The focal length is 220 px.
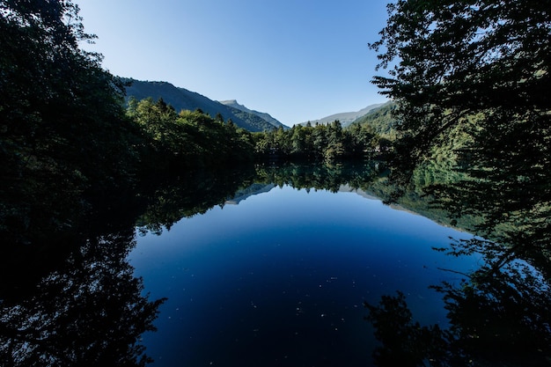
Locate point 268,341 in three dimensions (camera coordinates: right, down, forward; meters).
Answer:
(-0.23, 4.80, 6.63)

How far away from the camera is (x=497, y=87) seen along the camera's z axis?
541cm

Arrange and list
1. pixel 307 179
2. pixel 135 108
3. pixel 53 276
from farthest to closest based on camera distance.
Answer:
pixel 135 108 → pixel 307 179 → pixel 53 276

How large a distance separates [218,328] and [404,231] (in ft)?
47.6

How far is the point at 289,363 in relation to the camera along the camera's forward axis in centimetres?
589

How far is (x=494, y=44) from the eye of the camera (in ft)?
18.8

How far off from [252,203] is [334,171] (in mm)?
36582

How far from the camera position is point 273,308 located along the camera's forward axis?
818cm

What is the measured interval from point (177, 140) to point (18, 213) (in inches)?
1908

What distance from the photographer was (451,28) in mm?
5832

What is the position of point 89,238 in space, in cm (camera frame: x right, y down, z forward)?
(-1202, 358, 1412)

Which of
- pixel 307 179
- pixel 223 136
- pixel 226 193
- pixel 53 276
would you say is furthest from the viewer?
pixel 223 136

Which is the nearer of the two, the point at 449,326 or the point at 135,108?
the point at 449,326

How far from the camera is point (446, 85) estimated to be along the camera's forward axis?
227 inches

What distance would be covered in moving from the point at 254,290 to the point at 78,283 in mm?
7642

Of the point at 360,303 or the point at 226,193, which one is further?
the point at 226,193

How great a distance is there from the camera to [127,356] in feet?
20.4

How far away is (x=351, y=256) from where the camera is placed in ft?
40.3

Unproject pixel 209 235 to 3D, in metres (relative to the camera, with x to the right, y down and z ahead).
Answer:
(-4.73, 3.75, 15.78)

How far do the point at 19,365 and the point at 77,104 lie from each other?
8765mm

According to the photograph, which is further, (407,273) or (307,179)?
(307,179)

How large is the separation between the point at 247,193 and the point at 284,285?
2181 cm

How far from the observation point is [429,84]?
22.0ft
